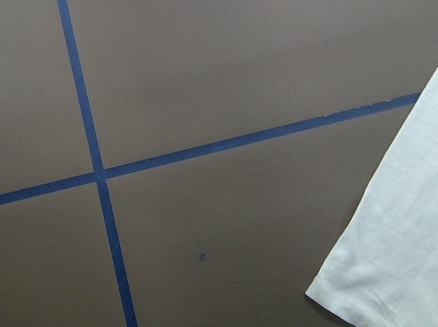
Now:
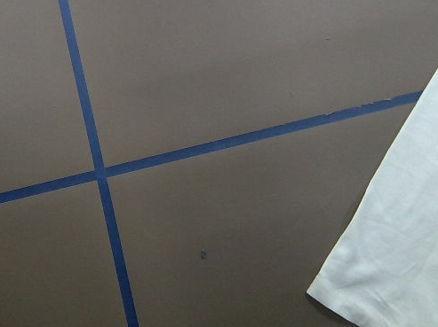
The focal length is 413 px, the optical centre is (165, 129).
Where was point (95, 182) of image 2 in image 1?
[94, 183]
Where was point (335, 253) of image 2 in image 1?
[334, 255]
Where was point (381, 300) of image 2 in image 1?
[380, 302]
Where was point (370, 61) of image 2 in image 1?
[368, 63]
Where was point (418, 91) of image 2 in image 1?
[417, 93]
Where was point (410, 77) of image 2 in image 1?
[408, 79]
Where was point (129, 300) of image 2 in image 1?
[128, 302]
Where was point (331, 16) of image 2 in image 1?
[330, 18]
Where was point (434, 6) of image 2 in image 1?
[432, 8]
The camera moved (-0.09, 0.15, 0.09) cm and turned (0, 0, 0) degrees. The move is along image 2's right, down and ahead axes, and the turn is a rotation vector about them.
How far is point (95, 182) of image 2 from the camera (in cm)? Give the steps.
In image 1: (94, 183)
Lens distortion: small
Corrected for the turn = (94, 183) rotated by (0, 0, 0) degrees = (94, 183)
Parallax in x = 94 - 95 = -1 px, too small to triangulate
Depth ≈ 41.0 cm
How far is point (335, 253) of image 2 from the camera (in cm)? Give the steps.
In image 1: (334, 255)
Lens distortion: small
Corrected for the turn = (334, 255) rotated by (0, 0, 0) degrees = (334, 255)
Parallax in y = 255 - 253 = 2 px, too small to triangulate
Depth ≈ 39.3 cm
